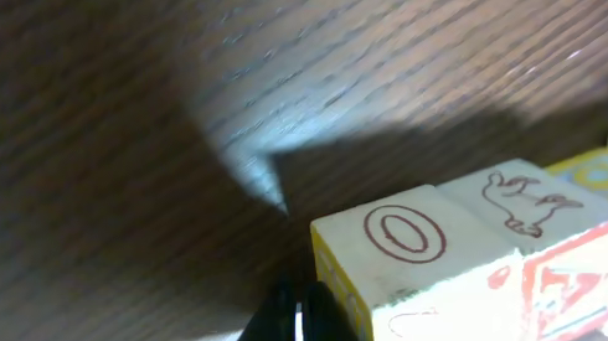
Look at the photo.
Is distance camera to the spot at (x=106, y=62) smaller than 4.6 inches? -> Yep
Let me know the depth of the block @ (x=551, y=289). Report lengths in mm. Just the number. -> 82
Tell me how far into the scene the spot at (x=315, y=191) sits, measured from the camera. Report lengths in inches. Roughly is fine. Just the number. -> 3
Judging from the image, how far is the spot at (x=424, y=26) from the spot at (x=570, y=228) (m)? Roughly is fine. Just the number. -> 0.05
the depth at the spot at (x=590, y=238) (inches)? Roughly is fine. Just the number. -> 3
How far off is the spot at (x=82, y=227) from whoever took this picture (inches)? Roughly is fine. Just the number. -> 3
